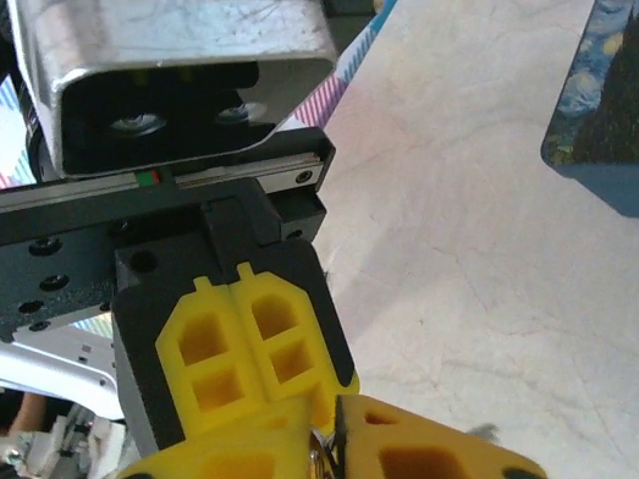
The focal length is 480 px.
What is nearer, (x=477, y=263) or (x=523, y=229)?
(x=523, y=229)

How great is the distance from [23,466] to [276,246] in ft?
4.610

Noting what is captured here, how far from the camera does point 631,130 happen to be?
0.214 meters

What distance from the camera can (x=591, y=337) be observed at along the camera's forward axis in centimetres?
26.9

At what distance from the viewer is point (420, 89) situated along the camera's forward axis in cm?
51.5

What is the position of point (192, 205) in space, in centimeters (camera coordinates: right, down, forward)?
(-3.1, -0.8, 11.7)

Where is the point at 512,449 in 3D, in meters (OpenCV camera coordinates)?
(0.114, 0.124, 0.282)

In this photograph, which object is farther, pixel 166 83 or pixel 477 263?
pixel 477 263

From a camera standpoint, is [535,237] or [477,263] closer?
[535,237]

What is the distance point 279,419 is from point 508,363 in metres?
0.265

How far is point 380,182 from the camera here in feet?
1.682

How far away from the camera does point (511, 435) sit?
0.286m

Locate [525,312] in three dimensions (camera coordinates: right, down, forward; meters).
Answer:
(0.134, 0.047, 0.310)

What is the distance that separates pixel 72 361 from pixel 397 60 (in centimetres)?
47.6

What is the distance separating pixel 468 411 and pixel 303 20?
1.001 feet

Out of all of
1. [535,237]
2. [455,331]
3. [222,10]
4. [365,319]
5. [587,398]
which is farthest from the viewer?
[365,319]

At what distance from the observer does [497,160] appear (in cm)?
38.1

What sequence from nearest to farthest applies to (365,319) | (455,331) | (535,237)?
(535,237) → (455,331) → (365,319)

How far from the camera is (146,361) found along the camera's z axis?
100 millimetres

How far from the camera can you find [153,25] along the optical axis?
59 millimetres

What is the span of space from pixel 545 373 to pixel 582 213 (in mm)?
103

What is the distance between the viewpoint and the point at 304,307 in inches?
4.69

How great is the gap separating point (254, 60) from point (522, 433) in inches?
11.27
